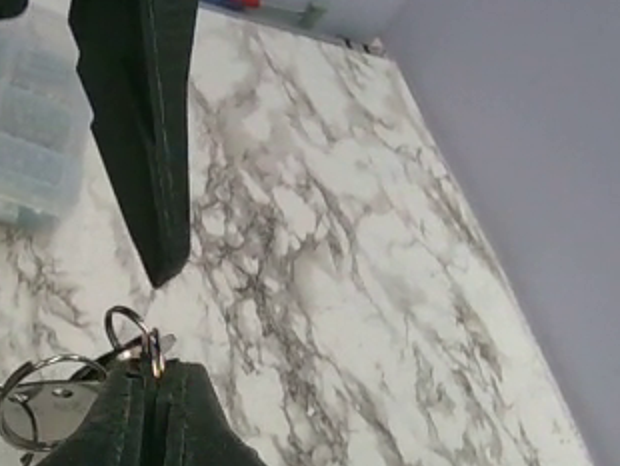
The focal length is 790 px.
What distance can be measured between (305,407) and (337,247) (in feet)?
0.59

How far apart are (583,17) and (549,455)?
42.6 cm

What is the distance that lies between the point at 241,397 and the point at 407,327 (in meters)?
0.21

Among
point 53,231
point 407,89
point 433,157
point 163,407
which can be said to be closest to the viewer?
point 163,407

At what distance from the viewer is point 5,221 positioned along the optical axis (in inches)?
20.76

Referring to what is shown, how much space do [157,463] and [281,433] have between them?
483 mm

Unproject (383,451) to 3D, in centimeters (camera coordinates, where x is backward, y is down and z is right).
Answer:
(-60.8, 16.8, 5.5)

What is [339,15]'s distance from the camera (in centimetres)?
99.9

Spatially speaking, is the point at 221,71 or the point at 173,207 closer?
the point at 173,207

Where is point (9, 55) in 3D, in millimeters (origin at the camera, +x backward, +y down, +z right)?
(-599, -141, -237)

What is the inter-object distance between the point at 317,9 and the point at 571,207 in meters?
0.38

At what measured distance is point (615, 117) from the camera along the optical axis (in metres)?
0.79

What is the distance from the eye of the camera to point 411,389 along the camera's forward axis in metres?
0.67

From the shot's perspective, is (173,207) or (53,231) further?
(53,231)

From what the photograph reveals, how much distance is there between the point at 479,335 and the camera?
2.516 feet

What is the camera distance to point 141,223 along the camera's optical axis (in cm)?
17.6

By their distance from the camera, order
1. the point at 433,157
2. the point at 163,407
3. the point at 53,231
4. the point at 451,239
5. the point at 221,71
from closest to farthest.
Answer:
the point at 163,407 → the point at 53,231 → the point at 221,71 → the point at 451,239 → the point at 433,157

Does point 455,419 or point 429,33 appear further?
point 429,33

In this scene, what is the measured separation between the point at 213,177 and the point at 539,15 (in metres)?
0.41

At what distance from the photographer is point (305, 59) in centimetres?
88.7

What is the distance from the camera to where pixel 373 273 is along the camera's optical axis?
0.73 m

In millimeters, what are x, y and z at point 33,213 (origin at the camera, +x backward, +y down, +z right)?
(-523, -14, -191)

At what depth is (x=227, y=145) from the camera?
2.365 ft
